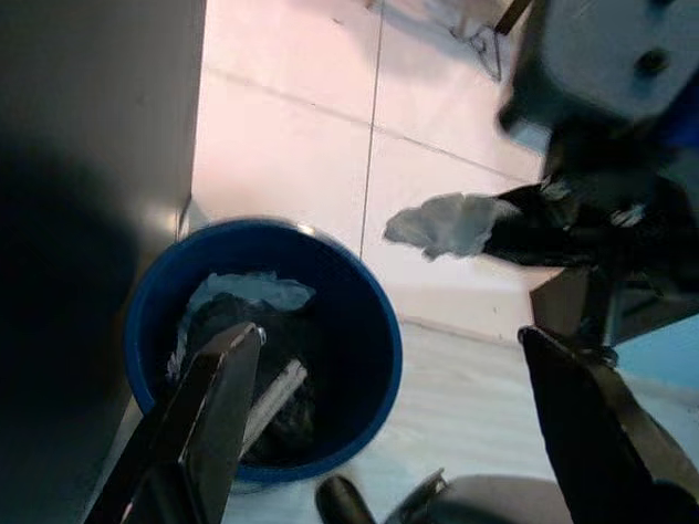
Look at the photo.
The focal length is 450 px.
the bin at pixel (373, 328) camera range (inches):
22.4
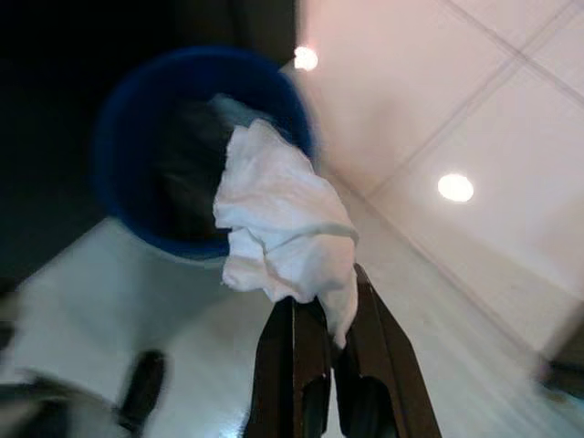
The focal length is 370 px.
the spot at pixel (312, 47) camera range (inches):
34.5
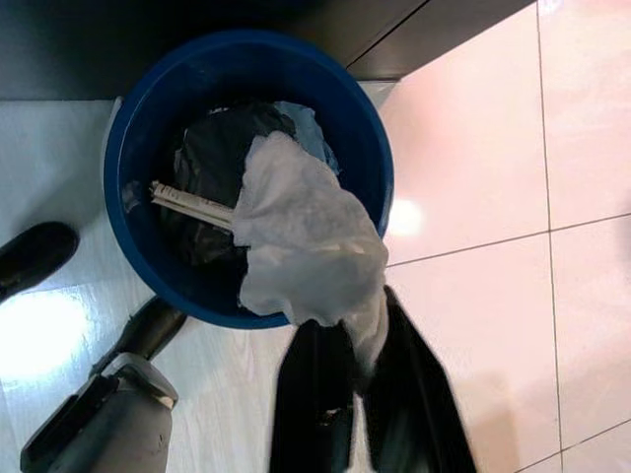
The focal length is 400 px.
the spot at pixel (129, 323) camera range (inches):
22.7
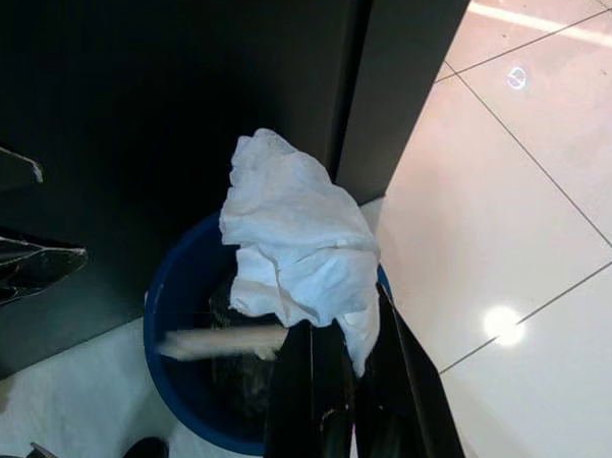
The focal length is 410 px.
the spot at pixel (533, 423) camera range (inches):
27.1
